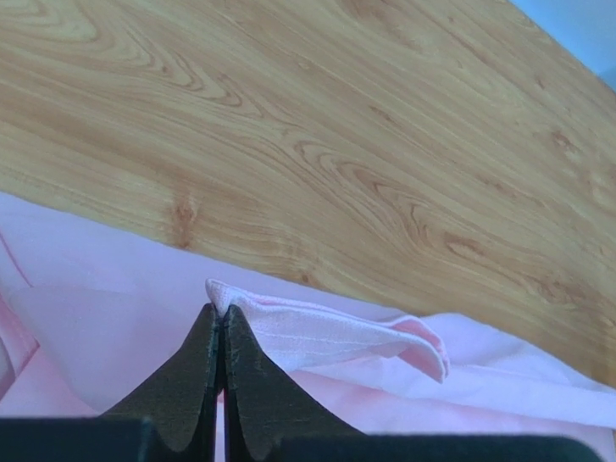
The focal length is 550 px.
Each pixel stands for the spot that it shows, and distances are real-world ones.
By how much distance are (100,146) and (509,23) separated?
1.747 ft

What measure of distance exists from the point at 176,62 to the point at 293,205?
120 millimetres

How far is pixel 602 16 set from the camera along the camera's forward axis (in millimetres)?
729

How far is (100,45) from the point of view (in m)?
0.312

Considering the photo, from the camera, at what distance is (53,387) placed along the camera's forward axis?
0.774 feet

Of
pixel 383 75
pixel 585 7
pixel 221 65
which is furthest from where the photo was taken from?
pixel 585 7

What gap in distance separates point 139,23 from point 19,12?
0.073 meters

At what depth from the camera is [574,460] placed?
34mm

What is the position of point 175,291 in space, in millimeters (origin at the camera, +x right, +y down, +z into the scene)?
(-73, 33, 294)

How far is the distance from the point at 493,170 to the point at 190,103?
1.053 ft

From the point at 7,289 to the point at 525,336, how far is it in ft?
1.395

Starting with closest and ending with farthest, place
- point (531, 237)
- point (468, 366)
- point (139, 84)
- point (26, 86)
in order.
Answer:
point (26, 86) < point (139, 84) < point (468, 366) < point (531, 237)

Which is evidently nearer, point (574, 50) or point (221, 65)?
point (221, 65)

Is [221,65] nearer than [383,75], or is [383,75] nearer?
[221,65]

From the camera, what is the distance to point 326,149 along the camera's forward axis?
41.0 centimetres

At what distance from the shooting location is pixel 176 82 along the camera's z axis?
33.9 centimetres

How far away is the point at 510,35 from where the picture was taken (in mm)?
653

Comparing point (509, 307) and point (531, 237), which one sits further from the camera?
point (531, 237)

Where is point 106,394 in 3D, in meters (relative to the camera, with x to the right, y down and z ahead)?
(-0.094, 0.076, 0.244)

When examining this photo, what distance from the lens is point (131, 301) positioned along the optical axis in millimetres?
274

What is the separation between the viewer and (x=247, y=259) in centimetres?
33.6

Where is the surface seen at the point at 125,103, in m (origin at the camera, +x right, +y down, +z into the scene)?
(-0.107, -0.075, 0.312)

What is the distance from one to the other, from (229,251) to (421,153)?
0.729ft
